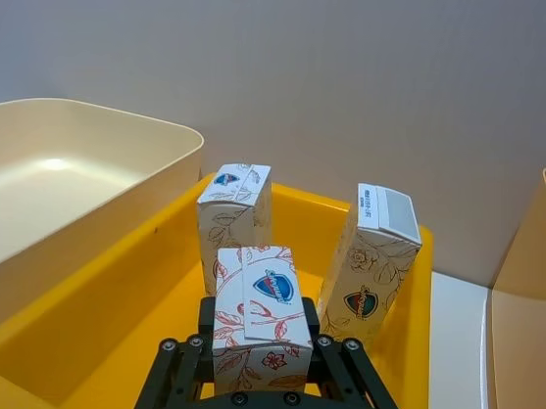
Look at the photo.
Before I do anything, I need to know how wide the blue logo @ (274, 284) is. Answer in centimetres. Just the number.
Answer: 1.4
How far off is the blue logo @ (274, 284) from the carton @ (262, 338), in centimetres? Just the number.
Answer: 2.6
